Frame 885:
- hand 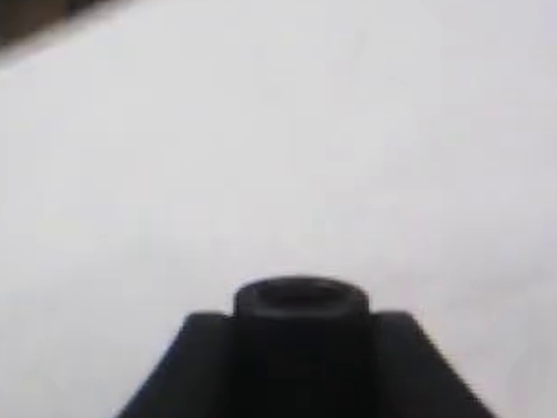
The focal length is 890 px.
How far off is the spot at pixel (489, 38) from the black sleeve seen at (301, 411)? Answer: About 36.1 cm
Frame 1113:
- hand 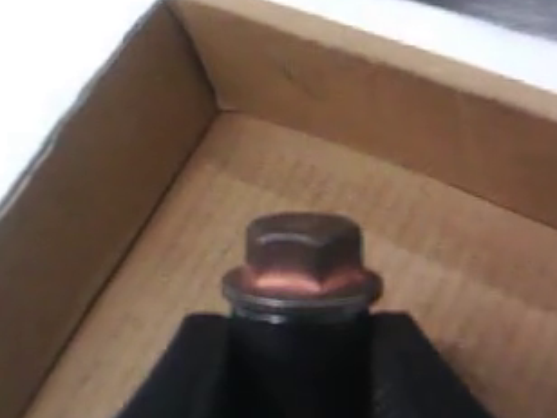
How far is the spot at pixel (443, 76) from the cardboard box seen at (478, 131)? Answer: About 1.3 cm
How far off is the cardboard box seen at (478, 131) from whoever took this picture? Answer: About 16.3 cm
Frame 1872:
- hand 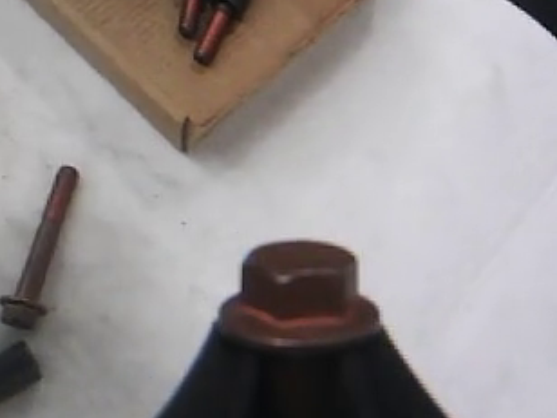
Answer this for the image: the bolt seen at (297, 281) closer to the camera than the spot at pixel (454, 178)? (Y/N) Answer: Y
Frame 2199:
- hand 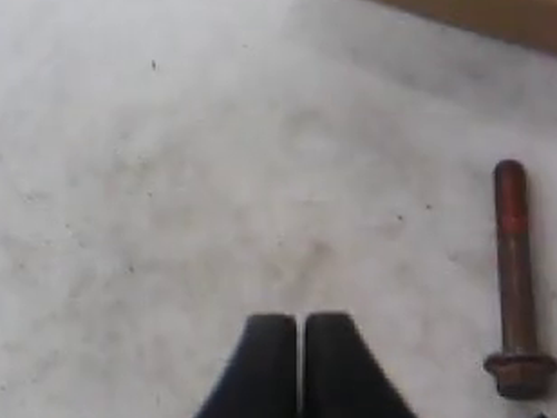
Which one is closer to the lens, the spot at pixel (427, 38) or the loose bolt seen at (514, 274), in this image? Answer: The loose bolt seen at (514, 274)
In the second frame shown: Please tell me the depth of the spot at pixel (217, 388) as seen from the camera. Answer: About 9.9 cm
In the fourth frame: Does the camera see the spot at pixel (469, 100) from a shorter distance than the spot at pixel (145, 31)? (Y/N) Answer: Y
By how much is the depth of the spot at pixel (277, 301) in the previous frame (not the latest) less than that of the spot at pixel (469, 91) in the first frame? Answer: 31.1 cm
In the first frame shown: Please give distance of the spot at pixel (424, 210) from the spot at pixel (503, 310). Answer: About 6.1 cm
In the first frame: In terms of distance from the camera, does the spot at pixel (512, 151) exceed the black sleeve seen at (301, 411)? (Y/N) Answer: Y
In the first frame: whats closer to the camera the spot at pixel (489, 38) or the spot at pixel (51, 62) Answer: The spot at pixel (489, 38)
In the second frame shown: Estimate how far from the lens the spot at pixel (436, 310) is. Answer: About 18.1 cm
